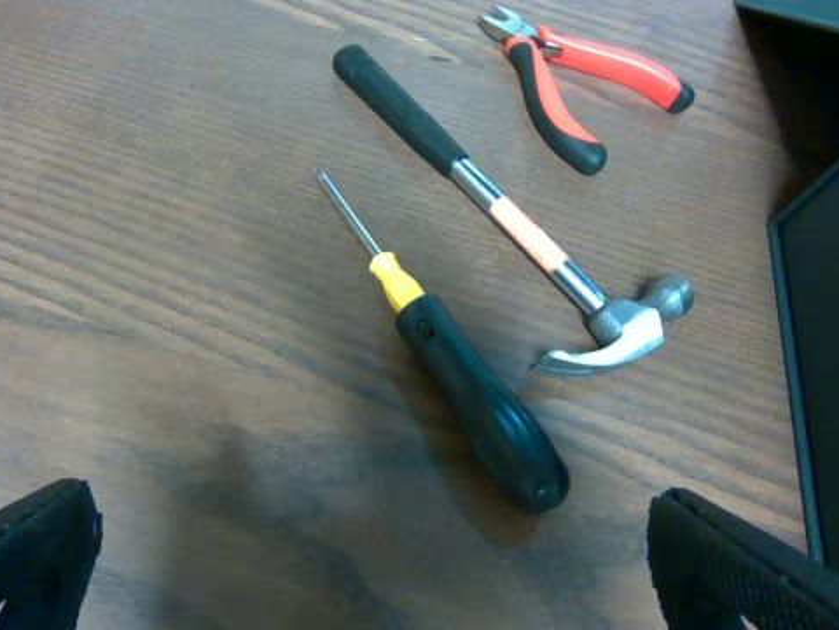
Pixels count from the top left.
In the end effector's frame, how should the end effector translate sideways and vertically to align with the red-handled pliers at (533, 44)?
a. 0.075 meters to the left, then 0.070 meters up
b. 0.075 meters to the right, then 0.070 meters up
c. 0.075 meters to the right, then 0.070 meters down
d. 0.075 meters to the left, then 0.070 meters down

b

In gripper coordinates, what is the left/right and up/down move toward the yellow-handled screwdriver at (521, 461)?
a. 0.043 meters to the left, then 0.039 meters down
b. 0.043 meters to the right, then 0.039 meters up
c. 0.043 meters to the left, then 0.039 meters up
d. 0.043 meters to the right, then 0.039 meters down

d

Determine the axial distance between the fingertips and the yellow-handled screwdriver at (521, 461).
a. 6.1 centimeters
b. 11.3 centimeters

a

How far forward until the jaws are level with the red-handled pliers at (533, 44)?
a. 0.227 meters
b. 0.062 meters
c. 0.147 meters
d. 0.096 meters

a

